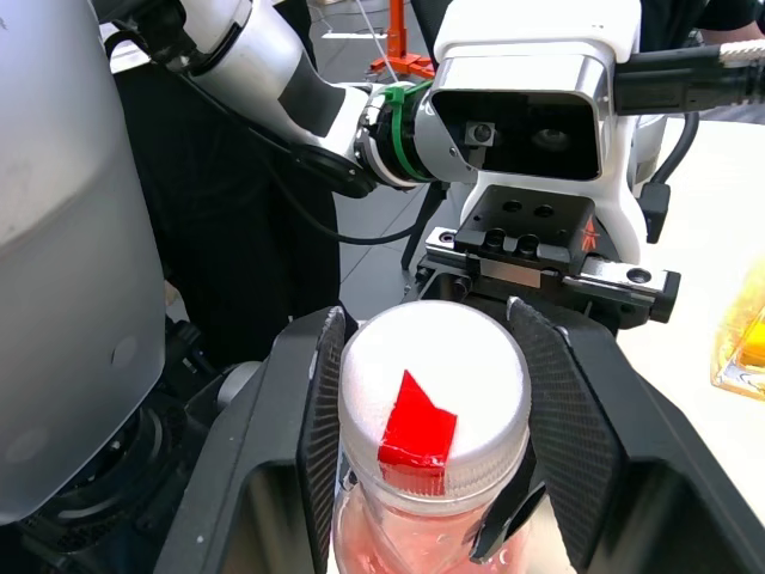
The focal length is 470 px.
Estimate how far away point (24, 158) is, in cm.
20.2
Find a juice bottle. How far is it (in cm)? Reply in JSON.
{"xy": [436, 394], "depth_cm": 8.7}
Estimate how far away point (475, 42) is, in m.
0.116
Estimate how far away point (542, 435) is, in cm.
8.4
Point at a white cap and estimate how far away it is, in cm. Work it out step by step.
Position in the image: (463, 359)
Edges: (435, 301), (435, 513)
Size in pixels = 513 − 301 = 212 px
Actual size ≈ 4.1 cm
Distance = focal length × actual size ÷ size in pixels = 470 × 4.1 ÷ 212 = 9.1 cm
